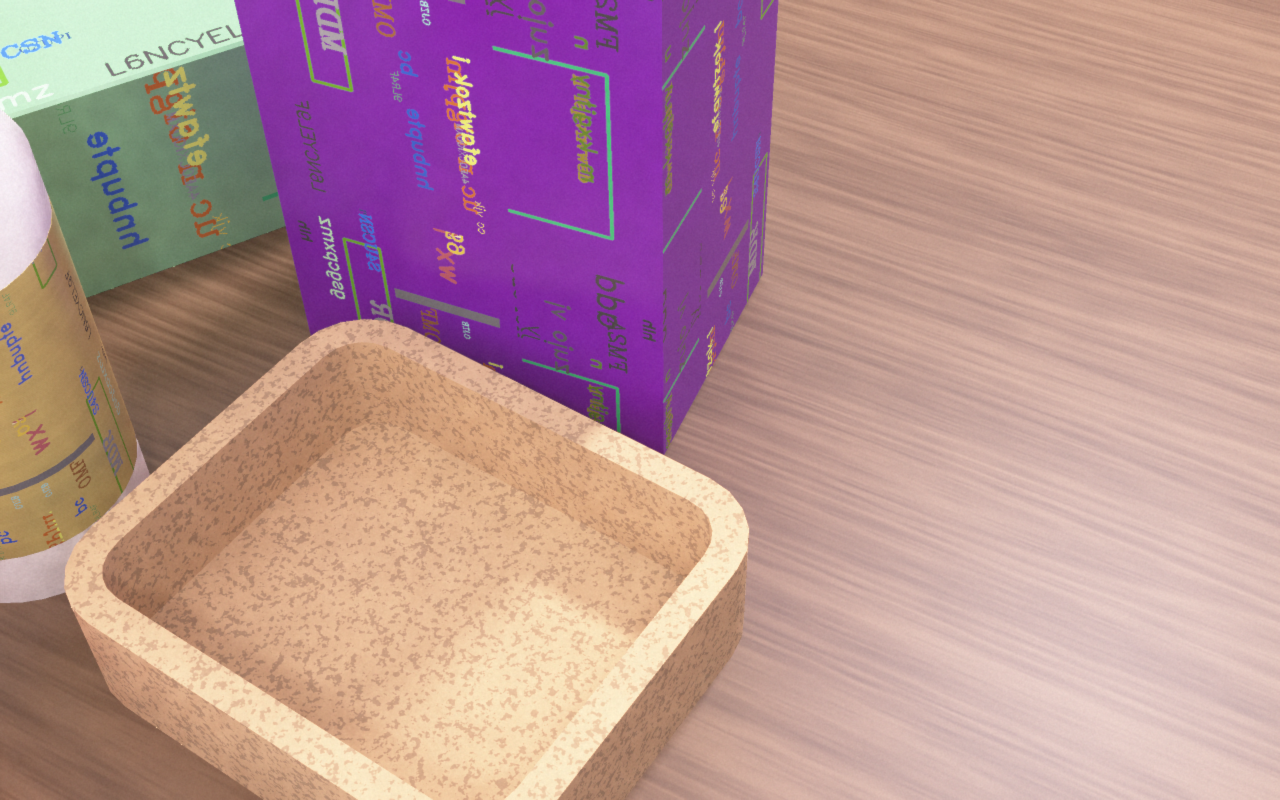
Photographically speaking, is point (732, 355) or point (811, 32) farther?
point (811, 32)

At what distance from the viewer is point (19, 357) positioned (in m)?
0.305

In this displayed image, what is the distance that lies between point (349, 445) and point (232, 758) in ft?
0.285

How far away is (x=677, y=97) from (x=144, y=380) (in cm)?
16.2

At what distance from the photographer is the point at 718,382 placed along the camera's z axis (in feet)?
1.276

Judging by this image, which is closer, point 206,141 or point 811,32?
point 206,141

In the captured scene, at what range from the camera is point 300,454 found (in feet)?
1.191

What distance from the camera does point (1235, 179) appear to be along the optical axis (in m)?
0.438

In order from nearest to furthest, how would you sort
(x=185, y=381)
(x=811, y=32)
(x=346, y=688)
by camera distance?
(x=346, y=688) < (x=185, y=381) < (x=811, y=32)

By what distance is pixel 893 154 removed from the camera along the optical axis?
1.467ft

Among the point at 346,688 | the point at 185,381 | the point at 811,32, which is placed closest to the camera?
the point at 346,688

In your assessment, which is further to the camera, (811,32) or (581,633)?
(811,32)

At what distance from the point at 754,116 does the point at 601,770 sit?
15.1 centimetres

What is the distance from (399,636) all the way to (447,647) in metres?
0.011

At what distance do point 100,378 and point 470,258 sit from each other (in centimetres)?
8.1

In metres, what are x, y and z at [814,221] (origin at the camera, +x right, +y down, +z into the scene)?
(0.046, -0.047, 0.428)

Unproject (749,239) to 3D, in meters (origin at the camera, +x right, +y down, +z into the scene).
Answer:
(0.026, -0.039, 0.390)

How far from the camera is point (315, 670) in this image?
0.331 meters

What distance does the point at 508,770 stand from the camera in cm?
31.5

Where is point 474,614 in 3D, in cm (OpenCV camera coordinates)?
(-3.5, 4.5, 34.0)

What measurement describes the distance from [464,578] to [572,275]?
6.9 cm

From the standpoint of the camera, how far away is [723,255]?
0.372 meters

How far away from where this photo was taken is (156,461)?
374 mm
